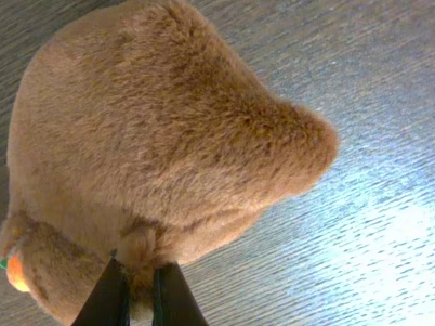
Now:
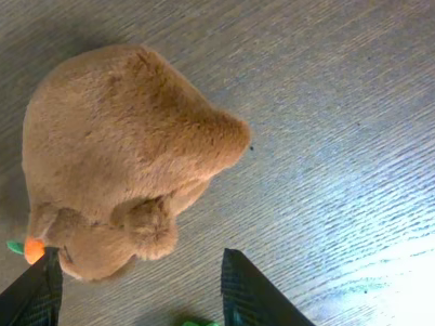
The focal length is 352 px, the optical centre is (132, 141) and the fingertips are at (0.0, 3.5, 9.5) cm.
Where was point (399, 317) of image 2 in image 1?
out of view
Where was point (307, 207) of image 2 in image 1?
[377, 245]
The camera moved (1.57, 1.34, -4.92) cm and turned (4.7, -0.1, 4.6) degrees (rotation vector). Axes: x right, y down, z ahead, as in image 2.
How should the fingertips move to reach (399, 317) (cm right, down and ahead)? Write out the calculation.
In image 1: out of view, so can't triangulate
Depth by eye ≈ 21.3 cm
Right of the camera ≈ 16.4 cm
Down from the camera ≈ 10.8 cm
From the fingertips = (right, down, depth) − fingertips = (16.4, 10.8, 21.3) − (0.0, 3.5, 9.5) = (16.4, 7.3, 11.8) cm
Between the fingers? no
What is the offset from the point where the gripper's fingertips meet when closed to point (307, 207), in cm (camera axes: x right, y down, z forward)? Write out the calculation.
In image 1: (377, 245)
Lens distortion: small
With the camera's turn undone = (377, 245) rotated by (-4.7, 0.1, -4.6) degrees = (393, 257)
Parallax in x = 393 − 307 = 86 px
Pixels from centre = 393 − 132 = 261 px
Depth = (focal length × move right − pixels from centre × move ahead) / parallax = (352 × 1.57 − 261 × (-4.92)) / 86 = (552.64 − (-1284.12)) / 86 = 1836.76 / 86 = 21.4 cm
Right of the camera = (x − centre x) × depth / focal length = (307 − 132) × 21.4 / 352 = 10.6 cm
Down from the camera = (y − centre y) × depth / focal length = (207 − 141) × 21.4 / 352 = 4.0 cm
From the fingertips = (right, down, depth) − fingertips = (10.6, 4.0, 21.4) − (0.0, 3.5, 9.5) = (10.6, 0.5, 11.9) cm
Between the fingers? no
